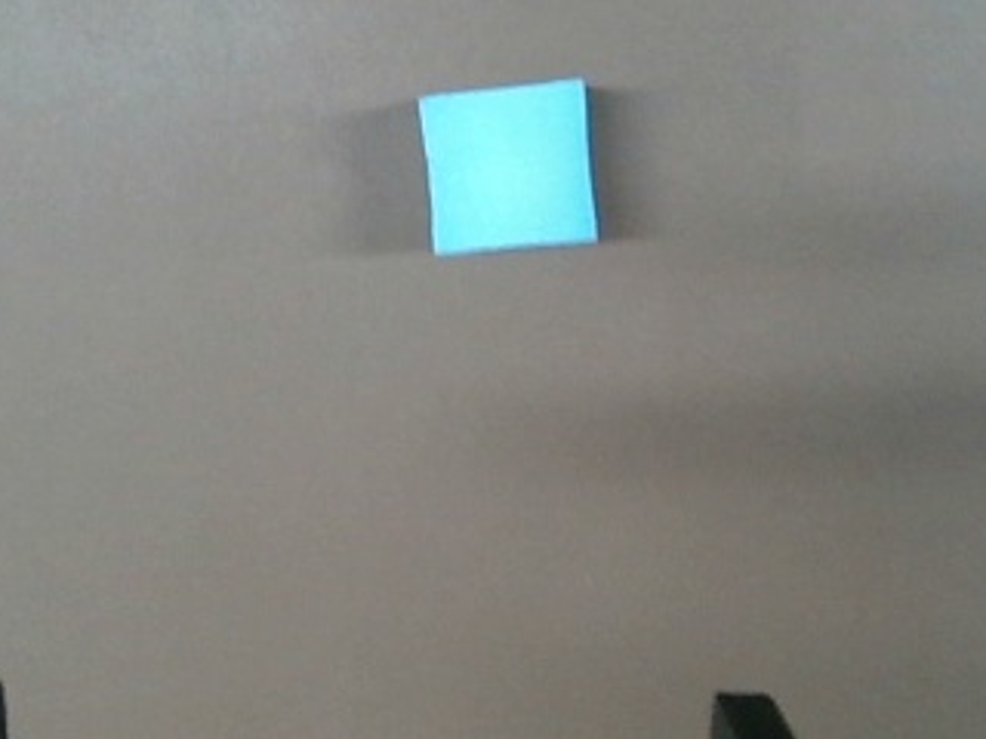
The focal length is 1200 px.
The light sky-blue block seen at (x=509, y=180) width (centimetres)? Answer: Around 5.9 cm
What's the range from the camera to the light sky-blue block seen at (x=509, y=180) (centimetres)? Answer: Around 44.1 cm
